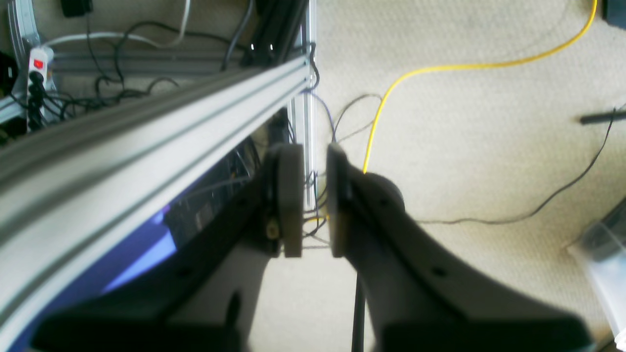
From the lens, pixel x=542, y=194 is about 59.6 centimetres away.
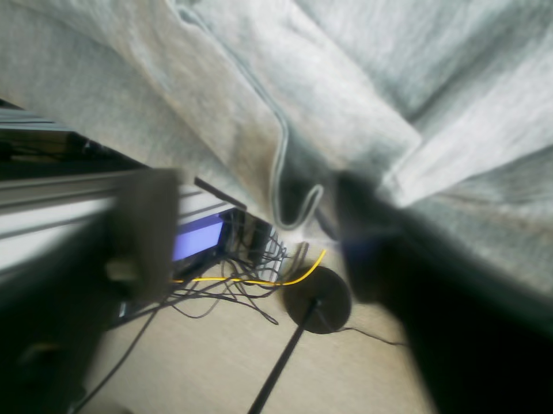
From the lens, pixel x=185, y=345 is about 120.2 centimetres away.
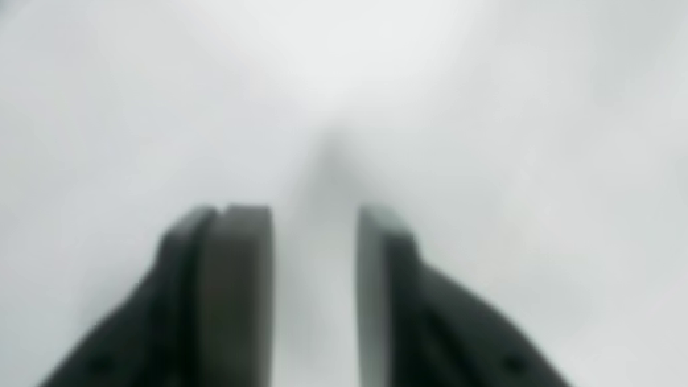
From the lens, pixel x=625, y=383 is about 16.2 centimetres away.
